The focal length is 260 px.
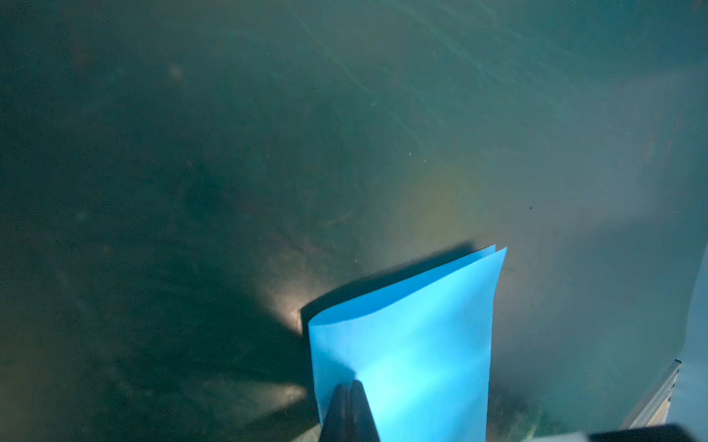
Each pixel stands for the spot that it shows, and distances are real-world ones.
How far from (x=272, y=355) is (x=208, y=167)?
54 mm

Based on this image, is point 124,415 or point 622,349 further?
point 622,349

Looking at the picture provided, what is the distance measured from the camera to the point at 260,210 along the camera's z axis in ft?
0.229

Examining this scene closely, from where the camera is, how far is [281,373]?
0.262 ft

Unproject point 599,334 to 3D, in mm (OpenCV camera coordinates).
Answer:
(210, 91, 223)

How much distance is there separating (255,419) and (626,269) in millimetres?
305

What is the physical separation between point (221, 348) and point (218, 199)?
0.039 meters

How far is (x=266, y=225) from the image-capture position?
7.1cm

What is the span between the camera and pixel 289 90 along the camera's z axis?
69 millimetres

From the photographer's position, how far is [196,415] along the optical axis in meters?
0.069

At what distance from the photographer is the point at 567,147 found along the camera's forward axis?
0.475 feet

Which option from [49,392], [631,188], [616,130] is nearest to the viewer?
[49,392]

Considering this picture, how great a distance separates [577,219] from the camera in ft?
0.540

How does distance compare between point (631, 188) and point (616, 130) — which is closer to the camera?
point (616, 130)

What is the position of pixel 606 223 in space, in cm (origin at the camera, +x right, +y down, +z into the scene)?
(18.0, 0.2, 18.9)

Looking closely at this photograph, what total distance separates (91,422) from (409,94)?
0.120 meters

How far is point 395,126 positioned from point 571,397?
0.891 feet

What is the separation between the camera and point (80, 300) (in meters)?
0.054

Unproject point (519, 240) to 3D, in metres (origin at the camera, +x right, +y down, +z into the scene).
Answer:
(0.086, 0.010, 0.136)

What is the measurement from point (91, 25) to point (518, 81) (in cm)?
13.9

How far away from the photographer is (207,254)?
2.56 inches

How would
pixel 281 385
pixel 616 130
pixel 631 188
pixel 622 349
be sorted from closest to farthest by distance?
1. pixel 281 385
2. pixel 616 130
3. pixel 631 188
4. pixel 622 349
